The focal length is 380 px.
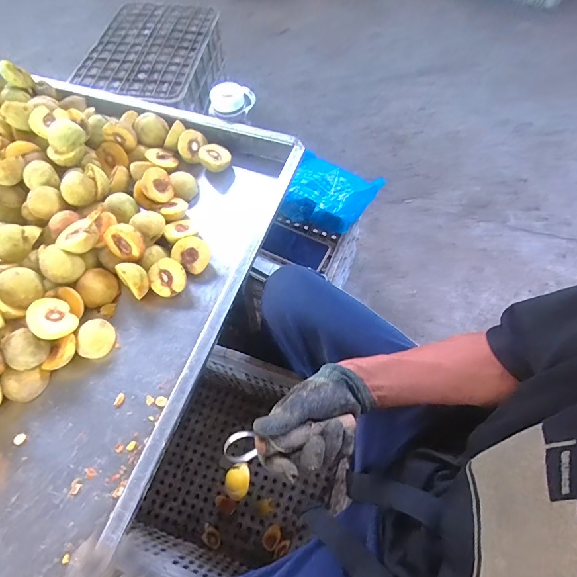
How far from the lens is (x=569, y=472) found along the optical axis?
26.3cm

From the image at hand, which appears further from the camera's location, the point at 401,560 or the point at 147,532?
the point at 147,532

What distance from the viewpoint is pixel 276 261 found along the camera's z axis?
778 millimetres

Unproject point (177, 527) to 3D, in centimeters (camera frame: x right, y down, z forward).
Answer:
(-22.9, 48.9, 78.1)

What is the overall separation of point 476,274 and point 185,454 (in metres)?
0.877

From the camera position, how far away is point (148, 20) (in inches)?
46.56

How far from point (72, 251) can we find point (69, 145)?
217 mm

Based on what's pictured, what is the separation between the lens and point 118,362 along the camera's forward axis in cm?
56.7

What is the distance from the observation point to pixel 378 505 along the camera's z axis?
44.2 cm

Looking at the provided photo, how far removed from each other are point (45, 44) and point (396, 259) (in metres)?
1.717

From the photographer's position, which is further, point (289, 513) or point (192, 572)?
point (289, 513)

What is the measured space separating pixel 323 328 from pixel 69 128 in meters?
0.554

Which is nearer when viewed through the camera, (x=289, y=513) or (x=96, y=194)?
(x=96, y=194)

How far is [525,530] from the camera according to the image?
0.942 feet

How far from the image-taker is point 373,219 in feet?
3.834

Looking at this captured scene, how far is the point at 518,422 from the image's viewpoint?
33.1cm

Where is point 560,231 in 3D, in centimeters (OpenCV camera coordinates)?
(80.9, -16.8, 113.3)

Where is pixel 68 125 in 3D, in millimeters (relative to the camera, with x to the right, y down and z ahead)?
(-379, -281, 655)

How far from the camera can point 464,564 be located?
34.6cm

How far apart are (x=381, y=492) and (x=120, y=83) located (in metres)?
1.187

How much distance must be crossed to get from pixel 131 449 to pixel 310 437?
262 mm

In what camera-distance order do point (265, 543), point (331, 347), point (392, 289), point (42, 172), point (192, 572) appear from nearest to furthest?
point (331, 347)
point (192, 572)
point (42, 172)
point (265, 543)
point (392, 289)

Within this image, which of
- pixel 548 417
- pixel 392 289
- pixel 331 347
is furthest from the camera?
pixel 392 289
